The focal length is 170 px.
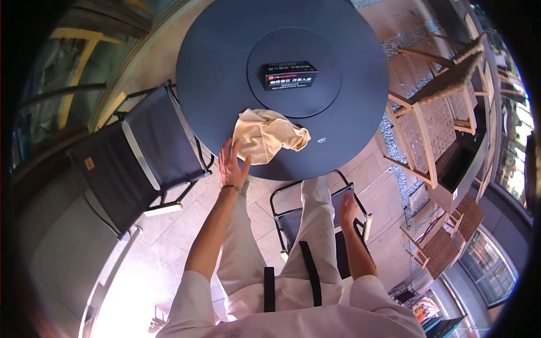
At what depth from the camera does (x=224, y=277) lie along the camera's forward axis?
0.439 m

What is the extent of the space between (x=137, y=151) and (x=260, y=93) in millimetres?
683

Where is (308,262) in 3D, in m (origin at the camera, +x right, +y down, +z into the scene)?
(0.110, 0.288, 0.499)

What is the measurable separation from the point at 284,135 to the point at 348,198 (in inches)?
13.23

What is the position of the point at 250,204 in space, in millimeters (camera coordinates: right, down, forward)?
(-173, 221, 1229)

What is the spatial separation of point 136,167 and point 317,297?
3.089 ft

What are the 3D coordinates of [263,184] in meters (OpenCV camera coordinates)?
(-0.075, 0.074, 1.166)

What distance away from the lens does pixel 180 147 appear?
710 millimetres

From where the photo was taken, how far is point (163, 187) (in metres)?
0.788

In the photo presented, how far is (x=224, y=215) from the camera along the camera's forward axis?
16.61 inches

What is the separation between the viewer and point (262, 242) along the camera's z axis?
1.323 metres

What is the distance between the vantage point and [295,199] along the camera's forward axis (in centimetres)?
120.1

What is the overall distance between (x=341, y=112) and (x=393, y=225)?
174.1 cm

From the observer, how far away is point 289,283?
1.417 ft

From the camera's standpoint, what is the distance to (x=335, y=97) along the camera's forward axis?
53.3cm

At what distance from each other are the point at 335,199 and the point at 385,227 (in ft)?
4.106

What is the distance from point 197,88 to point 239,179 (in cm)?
70.8

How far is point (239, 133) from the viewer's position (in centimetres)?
53.1
